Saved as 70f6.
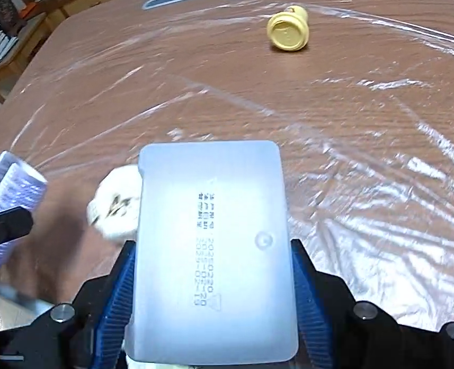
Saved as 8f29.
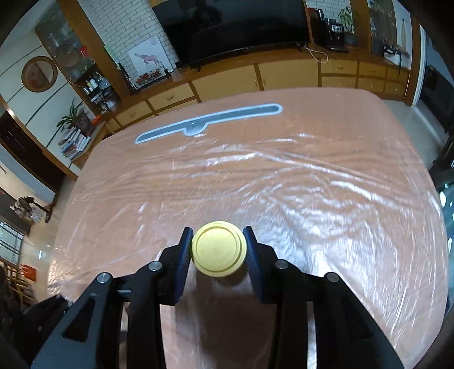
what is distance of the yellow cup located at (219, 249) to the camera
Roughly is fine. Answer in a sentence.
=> The yellow cup located at (219, 249) lies at roughly 11 cm from the camera.
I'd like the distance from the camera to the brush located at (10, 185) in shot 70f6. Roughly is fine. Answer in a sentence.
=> In camera coordinates, the brush located at (10, 185) in shot 70f6 has a depth of 16 cm.
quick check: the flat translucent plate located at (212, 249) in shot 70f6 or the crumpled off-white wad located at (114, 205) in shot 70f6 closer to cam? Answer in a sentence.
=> Of the flat translucent plate located at (212, 249) in shot 70f6 and the crumpled off-white wad located at (114, 205) in shot 70f6, the camera is closer to the flat translucent plate.
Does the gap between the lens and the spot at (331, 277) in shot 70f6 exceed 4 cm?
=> Yes
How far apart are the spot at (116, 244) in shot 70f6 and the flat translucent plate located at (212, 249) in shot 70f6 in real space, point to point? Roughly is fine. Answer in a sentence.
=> Going straight from the spot at (116, 244) in shot 70f6 to the flat translucent plate located at (212, 249) in shot 70f6 covers 14 cm.
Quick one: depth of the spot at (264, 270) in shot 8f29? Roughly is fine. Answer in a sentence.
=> Measured from the camera, the spot at (264, 270) in shot 8f29 is 8 cm away.
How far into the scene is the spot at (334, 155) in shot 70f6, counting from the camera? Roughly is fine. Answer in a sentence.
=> Measured from the camera, the spot at (334, 155) in shot 70f6 is 20 cm away.
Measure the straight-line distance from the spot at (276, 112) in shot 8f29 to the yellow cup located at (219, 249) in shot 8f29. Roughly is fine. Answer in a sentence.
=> The spot at (276, 112) in shot 8f29 and the yellow cup located at (219, 249) in shot 8f29 are 22 cm apart.
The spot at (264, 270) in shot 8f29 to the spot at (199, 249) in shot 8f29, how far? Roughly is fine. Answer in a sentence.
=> The distance of the spot at (264, 270) in shot 8f29 from the spot at (199, 249) in shot 8f29 is about 5 cm.
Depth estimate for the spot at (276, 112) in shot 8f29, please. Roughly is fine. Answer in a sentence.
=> The camera is separated from the spot at (276, 112) in shot 8f29 by 23 cm.
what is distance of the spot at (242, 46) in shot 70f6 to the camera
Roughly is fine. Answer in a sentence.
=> The camera sees the spot at (242, 46) in shot 70f6 at a depth of 29 cm.
